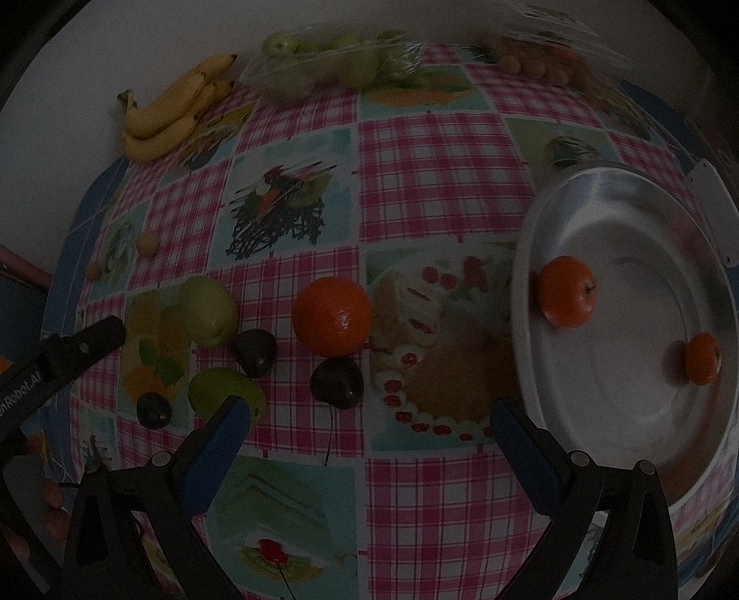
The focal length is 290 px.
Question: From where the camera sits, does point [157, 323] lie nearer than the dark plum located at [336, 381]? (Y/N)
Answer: N

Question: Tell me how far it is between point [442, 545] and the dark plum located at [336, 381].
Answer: 4.5 in

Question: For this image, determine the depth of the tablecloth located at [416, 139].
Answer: 7.3 in

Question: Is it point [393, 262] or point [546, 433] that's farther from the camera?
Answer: point [393, 262]

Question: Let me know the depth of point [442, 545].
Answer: 4.6 in

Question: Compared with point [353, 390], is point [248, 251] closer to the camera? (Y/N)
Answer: N

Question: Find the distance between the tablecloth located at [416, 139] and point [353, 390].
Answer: 7.3 in

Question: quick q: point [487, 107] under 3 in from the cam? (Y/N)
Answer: N

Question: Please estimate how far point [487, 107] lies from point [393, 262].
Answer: 7.0 in

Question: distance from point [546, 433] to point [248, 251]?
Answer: 8.0 in

